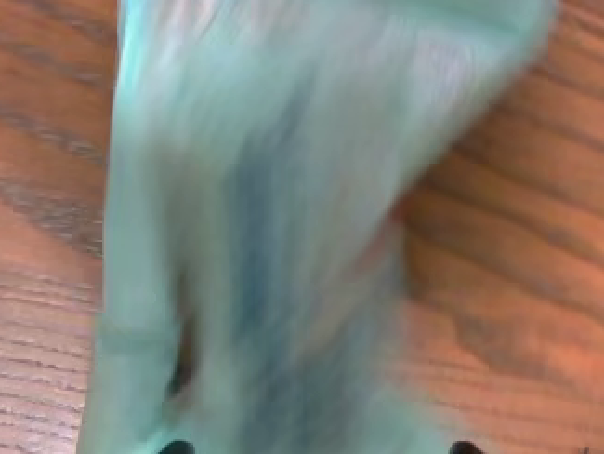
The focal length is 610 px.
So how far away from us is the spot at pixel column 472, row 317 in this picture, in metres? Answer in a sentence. The spot at pixel column 472, row 317 has a depth from the camera of 0.151 m.
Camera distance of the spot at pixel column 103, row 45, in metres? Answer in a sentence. Measured from the camera, the spot at pixel column 103, row 45 is 0.130 m away.
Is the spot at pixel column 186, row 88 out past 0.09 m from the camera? Yep.
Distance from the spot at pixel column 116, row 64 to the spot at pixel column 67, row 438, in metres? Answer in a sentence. The straight-line distance between the spot at pixel column 67, row 438 and the spot at pixel column 116, row 64 is 0.083 m.
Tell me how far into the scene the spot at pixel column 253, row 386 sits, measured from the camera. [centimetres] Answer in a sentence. The spot at pixel column 253, row 386 lies at roughly 14.0 cm from the camera.
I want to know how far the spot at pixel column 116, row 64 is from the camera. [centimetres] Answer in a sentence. The camera sees the spot at pixel column 116, row 64 at a depth of 13.1 cm.
